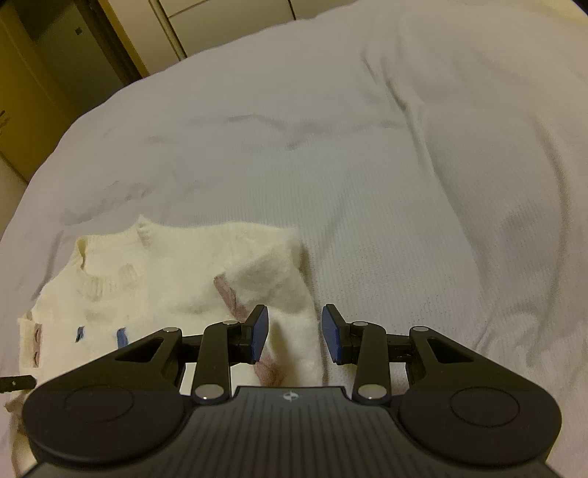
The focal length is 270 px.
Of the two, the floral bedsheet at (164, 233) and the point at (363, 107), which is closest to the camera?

I can't spot any floral bedsheet.

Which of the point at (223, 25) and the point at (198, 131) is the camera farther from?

The more distant is the point at (223, 25).

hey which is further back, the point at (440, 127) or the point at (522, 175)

My answer is the point at (440, 127).

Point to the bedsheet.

(404, 166)

